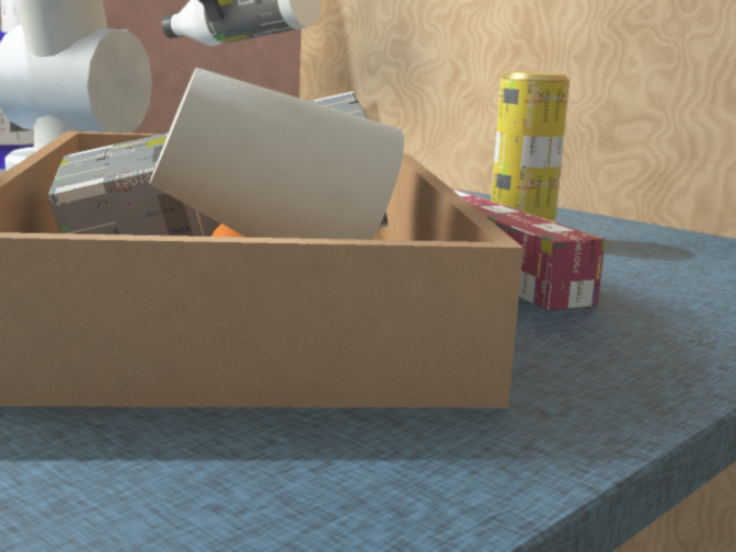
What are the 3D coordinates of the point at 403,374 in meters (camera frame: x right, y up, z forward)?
(0.016, -0.044, 0.433)

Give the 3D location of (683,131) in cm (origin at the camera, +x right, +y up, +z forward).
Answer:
(30.7, 14.0, 95.2)

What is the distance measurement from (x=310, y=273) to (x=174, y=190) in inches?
3.57

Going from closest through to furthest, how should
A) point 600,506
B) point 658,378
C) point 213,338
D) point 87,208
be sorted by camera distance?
point 600,506, point 213,338, point 658,378, point 87,208

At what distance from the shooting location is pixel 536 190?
2.510ft

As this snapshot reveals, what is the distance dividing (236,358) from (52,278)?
0.09 meters

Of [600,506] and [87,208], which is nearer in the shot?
[600,506]

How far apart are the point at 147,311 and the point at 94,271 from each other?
2.8 cm

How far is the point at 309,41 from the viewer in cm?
126.5

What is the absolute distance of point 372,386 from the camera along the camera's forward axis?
433mm

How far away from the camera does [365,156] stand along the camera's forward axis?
0.46m

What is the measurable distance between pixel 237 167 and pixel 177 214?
12.4cm

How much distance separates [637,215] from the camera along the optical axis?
1.00 meters

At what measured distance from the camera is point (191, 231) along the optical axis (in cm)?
56.5

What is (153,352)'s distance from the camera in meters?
0.42

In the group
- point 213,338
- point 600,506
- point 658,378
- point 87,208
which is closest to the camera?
point 600,506

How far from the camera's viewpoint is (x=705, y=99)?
0.93 metres

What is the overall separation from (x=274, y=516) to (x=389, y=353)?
115 mm

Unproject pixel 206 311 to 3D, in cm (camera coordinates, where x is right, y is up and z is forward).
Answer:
(-7.0, -1.5, 41.4)

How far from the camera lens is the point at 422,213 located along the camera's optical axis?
60.7 cm

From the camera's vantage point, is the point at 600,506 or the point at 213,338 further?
the point at 213,338

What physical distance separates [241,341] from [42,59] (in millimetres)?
539
